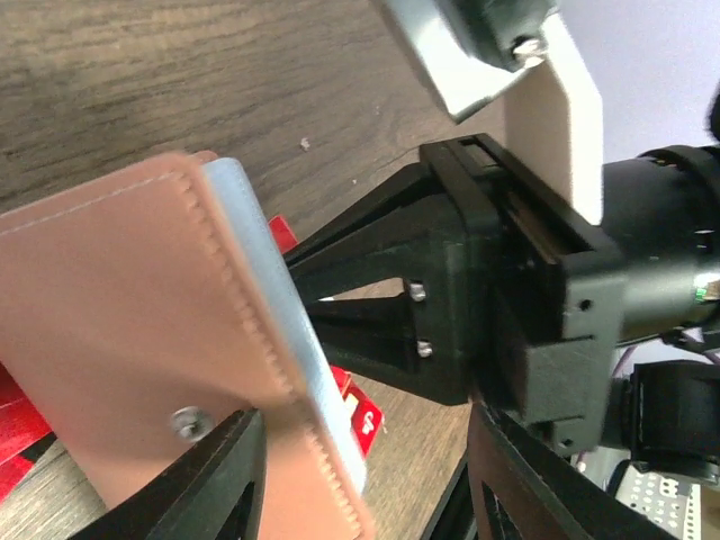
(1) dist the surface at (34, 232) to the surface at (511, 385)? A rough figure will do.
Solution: 11 cm
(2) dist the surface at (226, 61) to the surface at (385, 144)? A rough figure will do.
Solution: 10 cm
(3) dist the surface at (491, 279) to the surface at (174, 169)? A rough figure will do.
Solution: 8 cm
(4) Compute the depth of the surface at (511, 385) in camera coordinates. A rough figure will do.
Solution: 12 cm
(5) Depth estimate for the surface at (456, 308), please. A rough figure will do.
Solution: 12 cm
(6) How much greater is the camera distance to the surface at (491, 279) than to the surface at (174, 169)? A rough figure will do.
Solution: 4 cm
